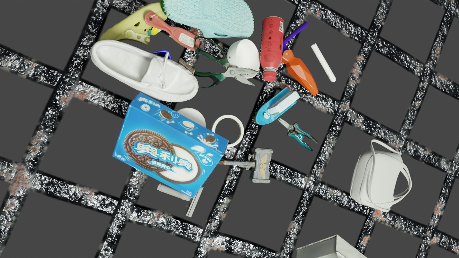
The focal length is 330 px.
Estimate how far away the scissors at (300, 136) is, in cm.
98.7
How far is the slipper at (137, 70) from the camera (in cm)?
73.4
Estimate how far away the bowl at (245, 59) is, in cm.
90.1
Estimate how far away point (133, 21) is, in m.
0.781
